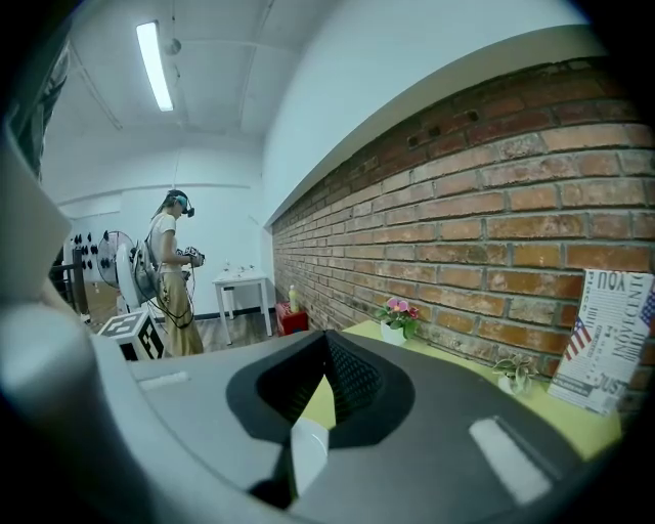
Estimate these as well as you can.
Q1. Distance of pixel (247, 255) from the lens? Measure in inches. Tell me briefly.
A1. From the viewpoint of this photo, pixel (247, 255) is 91.2 inches away.

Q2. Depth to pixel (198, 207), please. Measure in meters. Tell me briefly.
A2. From the viewpoint of this photo, pixel (198, 207) is 1.915 meters away.

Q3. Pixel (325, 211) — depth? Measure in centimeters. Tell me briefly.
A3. The camera is separated from pixel (325, 211) by 88.1 centimeters.

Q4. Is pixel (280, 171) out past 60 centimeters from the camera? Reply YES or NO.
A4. YES

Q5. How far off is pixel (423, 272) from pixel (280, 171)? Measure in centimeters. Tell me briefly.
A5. The estimated distance from pixel (423, 272) to pixel (280, 171) is 131.6 centimeters.

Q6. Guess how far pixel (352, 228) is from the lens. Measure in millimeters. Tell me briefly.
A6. From the lens, pixel (352, 228) is about 683 millimeters away.

